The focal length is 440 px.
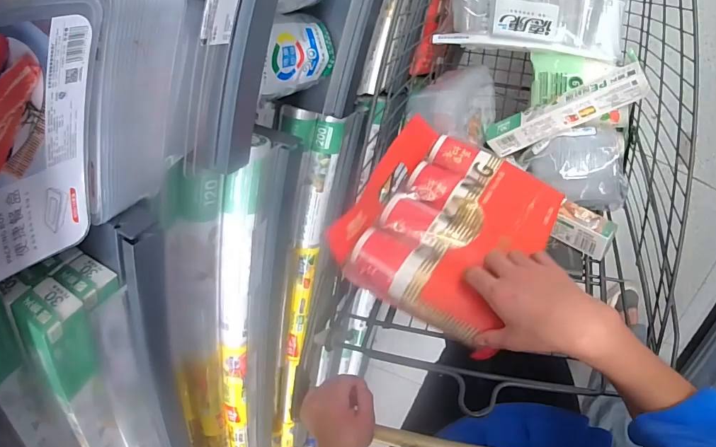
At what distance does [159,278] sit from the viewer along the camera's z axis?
489 mm

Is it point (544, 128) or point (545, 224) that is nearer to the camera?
point (545, 224)

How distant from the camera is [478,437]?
1.862 ft

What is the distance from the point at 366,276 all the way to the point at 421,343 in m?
1.396

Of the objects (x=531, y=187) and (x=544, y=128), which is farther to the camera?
(x=544, y=128)

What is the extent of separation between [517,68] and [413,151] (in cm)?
35.2

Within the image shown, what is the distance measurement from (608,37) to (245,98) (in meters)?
0.629

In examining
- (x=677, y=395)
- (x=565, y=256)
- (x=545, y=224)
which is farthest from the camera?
(x=565, y=256)

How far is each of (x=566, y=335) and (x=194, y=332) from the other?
1.544 feet

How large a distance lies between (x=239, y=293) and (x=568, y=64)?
65.3 cm

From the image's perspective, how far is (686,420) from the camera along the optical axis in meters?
0.291

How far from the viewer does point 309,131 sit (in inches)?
27.48

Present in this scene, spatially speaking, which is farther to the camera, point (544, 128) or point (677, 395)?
point (544, 128)

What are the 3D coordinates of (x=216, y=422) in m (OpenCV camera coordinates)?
(-0.265, 0.345, 0.692)

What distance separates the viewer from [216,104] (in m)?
0.373

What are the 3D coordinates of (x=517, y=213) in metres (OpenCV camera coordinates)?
(0.217, -0.015, 0.571)

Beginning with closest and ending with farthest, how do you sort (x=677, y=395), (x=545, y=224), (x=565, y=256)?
(x=677, y=395), (x=545, y=224), (x=565, y=256)

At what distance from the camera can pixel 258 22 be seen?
342 millimetres

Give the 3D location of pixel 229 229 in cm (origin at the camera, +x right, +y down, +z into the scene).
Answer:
(-16.0, 0.7, 52.7)

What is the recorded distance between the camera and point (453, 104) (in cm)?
66.8

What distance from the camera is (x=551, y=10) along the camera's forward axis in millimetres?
614

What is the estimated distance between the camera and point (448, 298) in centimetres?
50.1

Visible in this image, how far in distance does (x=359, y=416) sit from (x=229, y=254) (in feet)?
0.868
